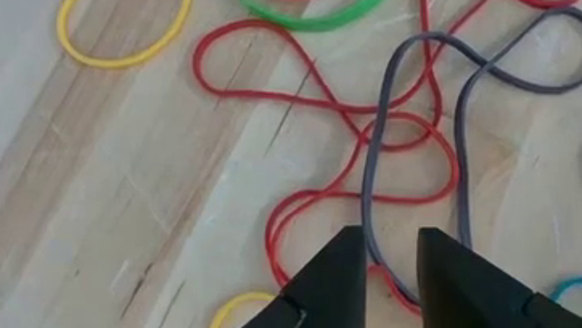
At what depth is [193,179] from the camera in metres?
0.180

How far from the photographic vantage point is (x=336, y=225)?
0.170 metres

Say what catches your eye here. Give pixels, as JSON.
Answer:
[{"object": "grey band", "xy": [486, 63]}]

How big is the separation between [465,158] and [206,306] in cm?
9.7

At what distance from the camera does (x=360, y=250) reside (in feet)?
0.307

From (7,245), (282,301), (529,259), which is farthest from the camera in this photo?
(7,245)

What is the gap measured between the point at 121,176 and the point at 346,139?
0.251ft

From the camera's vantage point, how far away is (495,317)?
0.218 ft

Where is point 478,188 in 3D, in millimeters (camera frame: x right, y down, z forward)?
(62, 8, 168)

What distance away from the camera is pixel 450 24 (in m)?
0.183

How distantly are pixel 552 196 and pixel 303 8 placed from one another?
0.358 ft

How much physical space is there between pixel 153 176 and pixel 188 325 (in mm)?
50

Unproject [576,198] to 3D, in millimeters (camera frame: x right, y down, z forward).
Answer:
(95, 11, 163)

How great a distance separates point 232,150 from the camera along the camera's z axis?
0.181 metres

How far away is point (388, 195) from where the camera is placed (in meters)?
0.171

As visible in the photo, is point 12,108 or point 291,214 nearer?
point 291,214

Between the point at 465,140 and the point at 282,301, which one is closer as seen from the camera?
the point at 282,301

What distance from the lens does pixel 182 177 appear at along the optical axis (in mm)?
180
